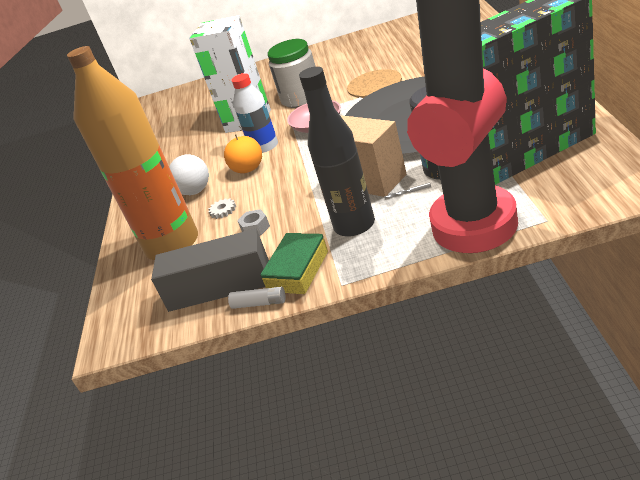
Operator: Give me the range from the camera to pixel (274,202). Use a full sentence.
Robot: The scene depth at pixel (274,202) is 1078 mm.
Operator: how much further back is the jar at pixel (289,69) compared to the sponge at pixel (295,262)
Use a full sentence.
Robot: The distance from the camera to the jar at pixel (289,69) exceeds that to the sponge at pixel (295,262) by 379 mm.
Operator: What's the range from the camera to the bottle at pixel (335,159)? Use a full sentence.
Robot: The bottle at pixel (335,159) lies at roughly 884 mm from the camera.
